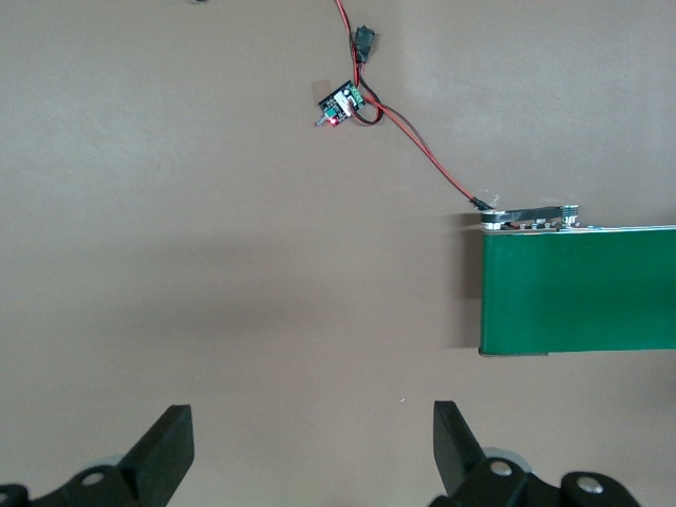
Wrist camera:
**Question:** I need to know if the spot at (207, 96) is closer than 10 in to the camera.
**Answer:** no

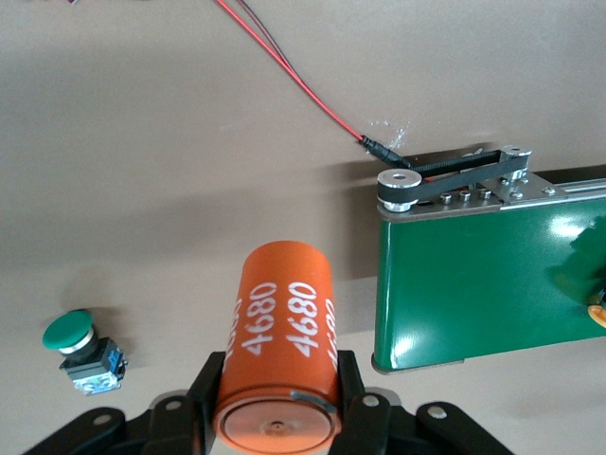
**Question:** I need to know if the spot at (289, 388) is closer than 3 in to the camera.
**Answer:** no

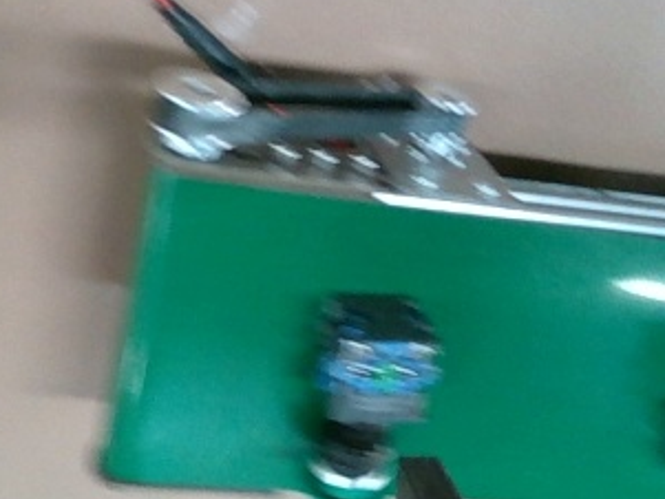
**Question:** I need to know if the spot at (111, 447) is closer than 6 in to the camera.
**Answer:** no

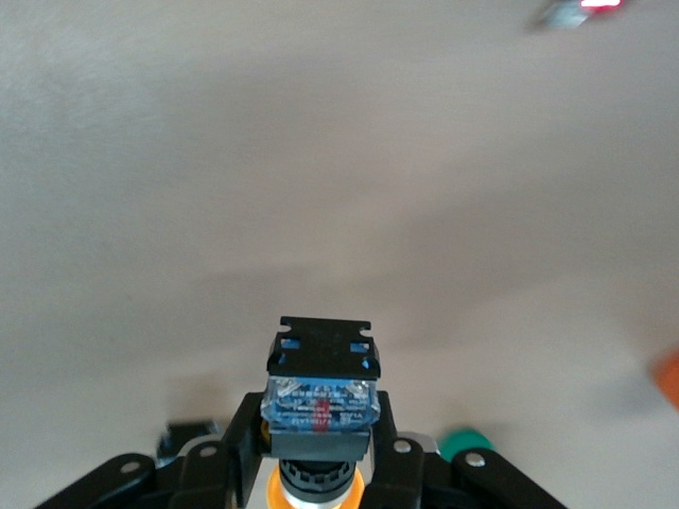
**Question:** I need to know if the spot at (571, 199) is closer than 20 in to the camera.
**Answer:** yes

